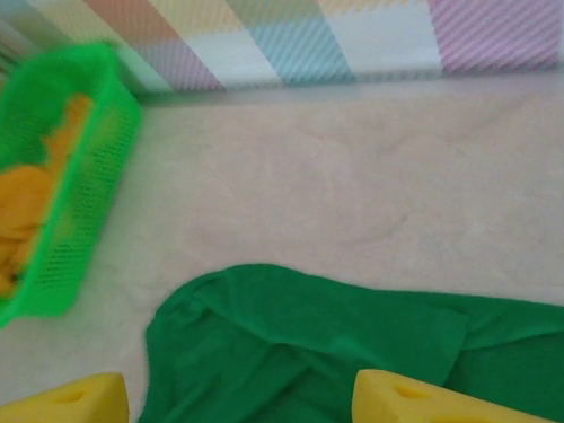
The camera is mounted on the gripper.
> How far past the fingertips, in the pointing direction, is the green cloth seen at (257, 349)?
about 24.1 cm
> Right or left: which way to slide the gripper toward the green cloth seen at (257, 349)?
right
